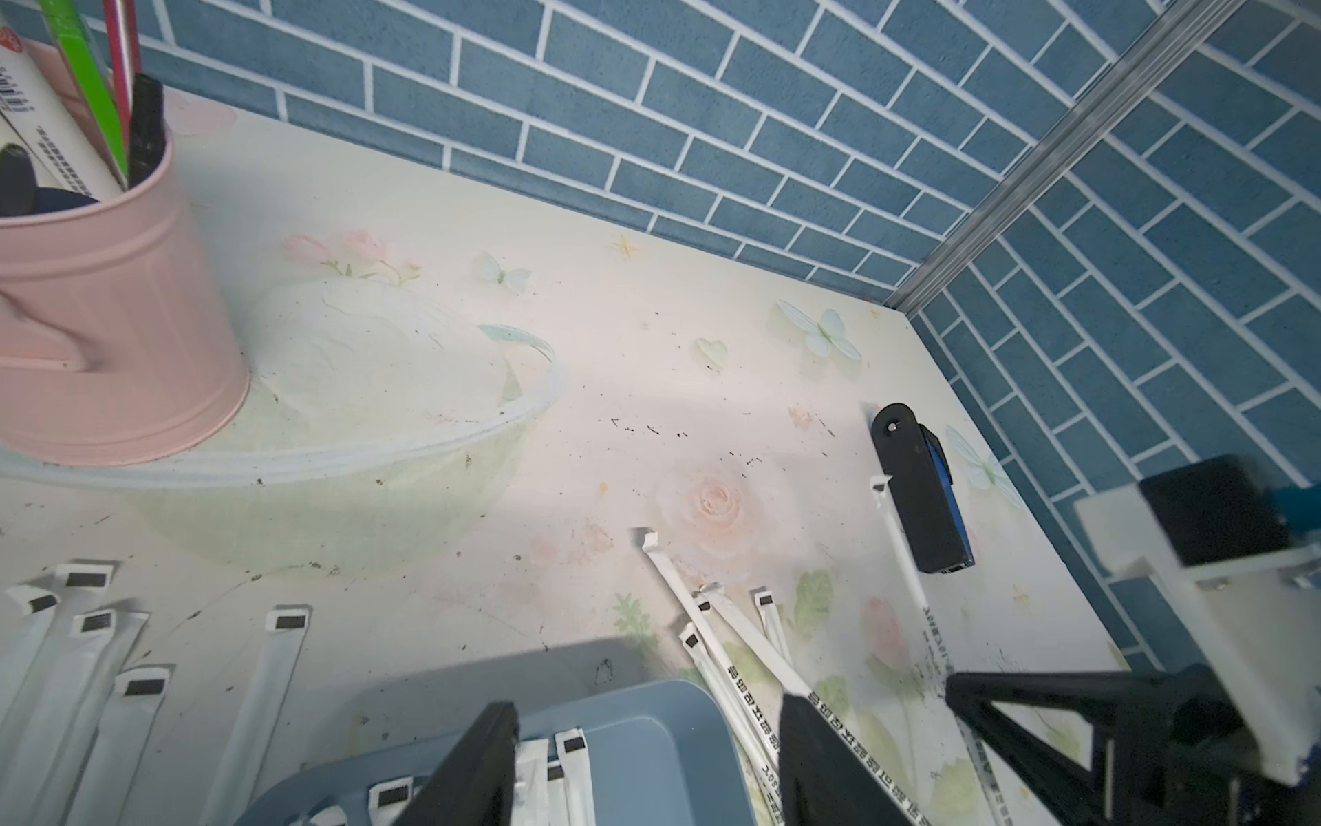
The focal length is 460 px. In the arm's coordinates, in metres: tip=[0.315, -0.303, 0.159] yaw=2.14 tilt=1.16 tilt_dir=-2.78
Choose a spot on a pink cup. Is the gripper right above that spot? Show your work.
Pink cup: pixel (121, 359)
Where the gripper would land: (497, 765)
Offset right in the image ≈ -0.169 m
Offset up in the image ≈ 0.111 m
Image right, in the arm's axes = (cos(yaw), sin(yaw)) = (cos(2.14), sin(2.14)) = (-0.539, 0.842)
Image up, in the arm's axes = (-sin(yaw), cos(yaw)) = (-0.842, -0.539)
Move = offset right × image right + offset up × image up = -0.169 × (-0.539, 0.842) + 0.111 × (-0.842, -0.539) = (-0.002, -0.202) m
Target = tip + move = (0.315, -0.303) + (-0.002, -0.202) = (0.313, -0.505) m
Length of the move = √((-0.002)² + (-0.202)²) = 0.202 m
Lined up (within 0.02 m)? 0.202 ≥ 0.02, so no
